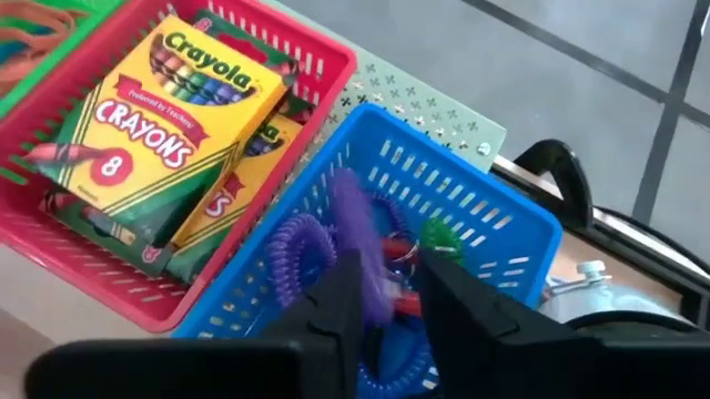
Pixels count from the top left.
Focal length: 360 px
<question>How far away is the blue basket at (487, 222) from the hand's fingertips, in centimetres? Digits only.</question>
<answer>8.2</answer>
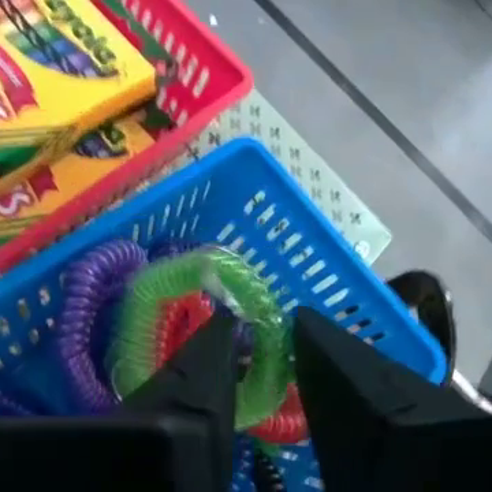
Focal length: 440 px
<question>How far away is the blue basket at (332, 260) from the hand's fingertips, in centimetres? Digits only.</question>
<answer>6.0</answer>
